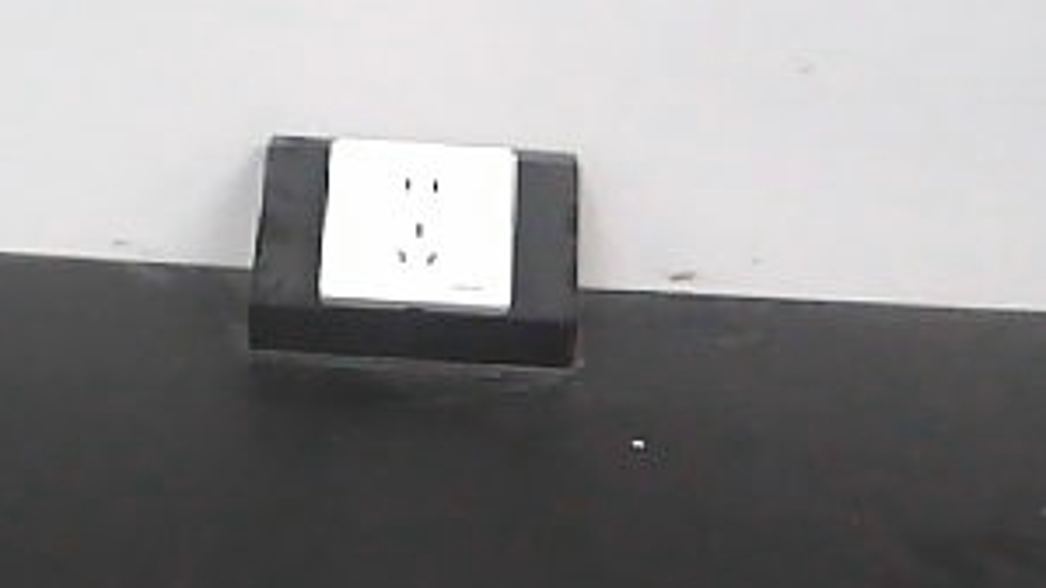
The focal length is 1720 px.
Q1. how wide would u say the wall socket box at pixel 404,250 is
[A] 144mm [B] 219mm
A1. [A]

